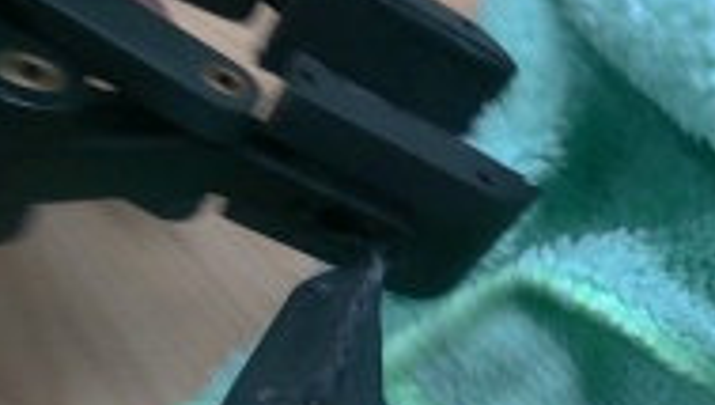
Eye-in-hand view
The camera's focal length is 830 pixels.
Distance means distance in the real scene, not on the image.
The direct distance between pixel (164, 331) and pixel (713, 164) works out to 0.11 m.
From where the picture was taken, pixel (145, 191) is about 0.10 m away.
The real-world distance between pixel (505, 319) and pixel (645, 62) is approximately 0.05 m.
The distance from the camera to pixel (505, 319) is 0.12 m.
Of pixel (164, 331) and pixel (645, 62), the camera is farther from pixel (164, 331).
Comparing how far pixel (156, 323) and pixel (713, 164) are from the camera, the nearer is pixel (713, 164).
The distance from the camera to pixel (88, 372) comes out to 0.16 m.
